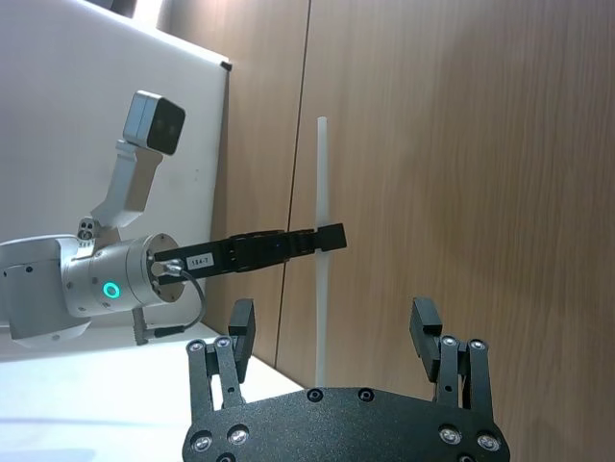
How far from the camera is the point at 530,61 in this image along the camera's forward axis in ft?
1.196

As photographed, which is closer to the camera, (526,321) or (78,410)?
(526,321)

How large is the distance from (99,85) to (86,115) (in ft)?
0.214

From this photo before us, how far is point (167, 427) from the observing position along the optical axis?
1.507 ft

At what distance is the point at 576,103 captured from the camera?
0.332 m

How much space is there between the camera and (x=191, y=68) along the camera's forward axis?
84.3 cm

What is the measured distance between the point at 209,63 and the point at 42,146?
390 mm

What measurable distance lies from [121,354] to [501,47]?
29.00 inches

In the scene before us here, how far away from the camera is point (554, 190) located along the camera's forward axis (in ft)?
1.117

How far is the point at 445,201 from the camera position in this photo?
0.430 metres

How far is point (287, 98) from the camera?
704mm

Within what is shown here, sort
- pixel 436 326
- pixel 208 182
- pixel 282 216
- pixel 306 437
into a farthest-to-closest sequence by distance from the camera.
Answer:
1. pixel 208 182
2. pixel 282 216
3. pixel 436 326
4. pixel 306 437

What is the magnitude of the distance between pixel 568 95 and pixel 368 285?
1.003ft

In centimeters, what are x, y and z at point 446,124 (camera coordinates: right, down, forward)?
(16.0, -12.2, 43.6)

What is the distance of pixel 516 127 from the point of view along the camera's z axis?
14.64 inches

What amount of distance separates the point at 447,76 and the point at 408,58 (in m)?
0.071

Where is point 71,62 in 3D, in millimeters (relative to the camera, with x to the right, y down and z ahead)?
(-443, -315, 704)

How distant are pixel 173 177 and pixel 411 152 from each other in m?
0.568

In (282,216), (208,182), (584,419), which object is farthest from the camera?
(208,182)

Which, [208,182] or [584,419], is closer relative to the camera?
[584,419]

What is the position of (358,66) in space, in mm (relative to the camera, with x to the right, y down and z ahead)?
(75, -241, 559)

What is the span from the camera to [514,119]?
0.374 meters

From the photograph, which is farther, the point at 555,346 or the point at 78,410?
the point at 78,410
